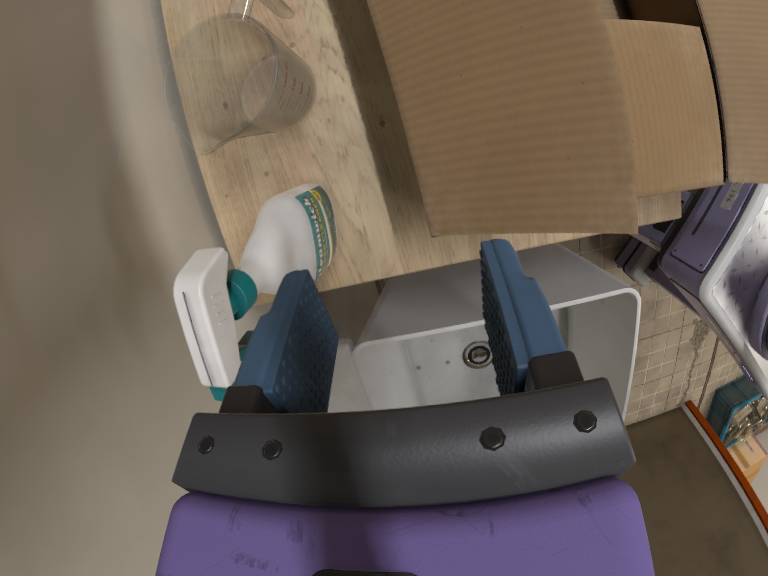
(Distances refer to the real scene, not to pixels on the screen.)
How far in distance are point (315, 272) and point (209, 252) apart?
15.3 cm

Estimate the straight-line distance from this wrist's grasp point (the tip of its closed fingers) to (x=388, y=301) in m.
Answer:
0.56

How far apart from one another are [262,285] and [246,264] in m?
0.02

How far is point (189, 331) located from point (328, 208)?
0.24 m

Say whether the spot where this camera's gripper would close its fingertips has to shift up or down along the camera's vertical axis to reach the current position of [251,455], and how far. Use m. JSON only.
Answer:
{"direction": "down", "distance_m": 0.032}

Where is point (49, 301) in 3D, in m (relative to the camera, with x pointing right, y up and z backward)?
(-0.278, -0.011, -0.199)

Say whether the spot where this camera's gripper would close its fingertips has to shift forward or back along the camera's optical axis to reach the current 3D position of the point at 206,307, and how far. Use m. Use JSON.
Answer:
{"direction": "forward", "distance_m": 0.056}

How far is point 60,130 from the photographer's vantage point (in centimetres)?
21.1

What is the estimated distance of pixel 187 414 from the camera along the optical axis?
340 mm

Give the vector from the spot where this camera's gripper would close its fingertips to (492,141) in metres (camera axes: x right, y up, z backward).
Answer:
(0.066, 0.101, -0.084)

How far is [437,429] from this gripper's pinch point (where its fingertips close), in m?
0.07

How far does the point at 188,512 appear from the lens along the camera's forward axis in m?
0.05

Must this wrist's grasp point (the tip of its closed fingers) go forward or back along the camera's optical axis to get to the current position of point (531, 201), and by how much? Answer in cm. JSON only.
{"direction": "forward", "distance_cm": 8.7}

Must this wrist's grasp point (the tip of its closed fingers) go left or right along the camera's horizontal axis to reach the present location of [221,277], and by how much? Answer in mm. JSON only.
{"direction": "left", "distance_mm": 108}

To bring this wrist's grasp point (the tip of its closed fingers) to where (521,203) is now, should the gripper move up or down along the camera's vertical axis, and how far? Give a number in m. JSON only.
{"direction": "up", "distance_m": 0.060}

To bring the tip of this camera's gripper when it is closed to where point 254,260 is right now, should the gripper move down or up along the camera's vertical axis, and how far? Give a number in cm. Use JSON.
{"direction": "up", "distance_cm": 2.4}

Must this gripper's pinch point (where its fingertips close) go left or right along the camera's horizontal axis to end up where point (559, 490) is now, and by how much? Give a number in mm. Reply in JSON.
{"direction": "right", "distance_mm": 23}

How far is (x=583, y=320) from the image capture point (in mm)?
721

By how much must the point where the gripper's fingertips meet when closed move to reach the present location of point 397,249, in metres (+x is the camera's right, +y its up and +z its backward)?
(0.010, 0.050, -0.307)

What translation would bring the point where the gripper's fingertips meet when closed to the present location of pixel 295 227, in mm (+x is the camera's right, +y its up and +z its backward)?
(-87, 57, -179)
